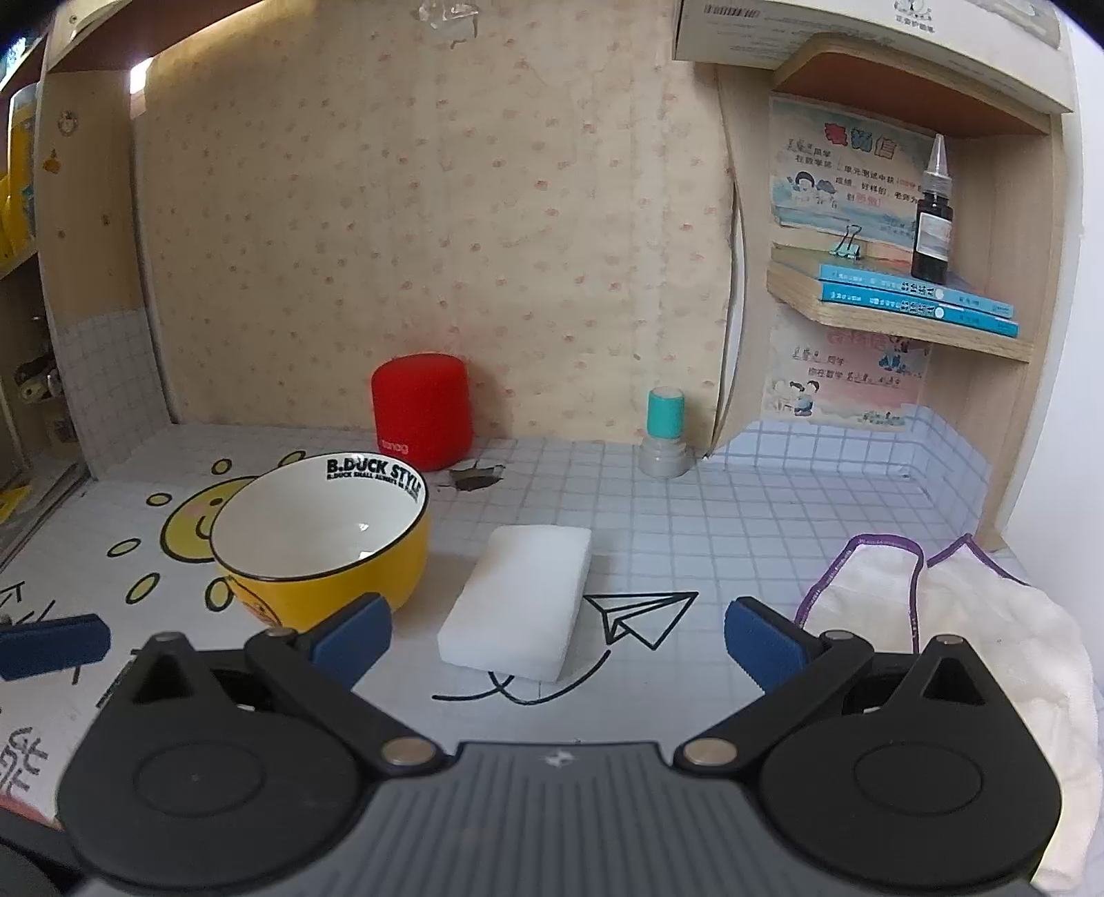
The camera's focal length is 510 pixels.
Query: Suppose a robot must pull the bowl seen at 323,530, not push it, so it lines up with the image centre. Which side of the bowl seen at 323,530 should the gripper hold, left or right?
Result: Right.
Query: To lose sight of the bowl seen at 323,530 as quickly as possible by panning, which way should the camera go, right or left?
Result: Right.
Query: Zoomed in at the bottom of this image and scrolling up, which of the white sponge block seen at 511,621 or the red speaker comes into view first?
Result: The white sponge block.
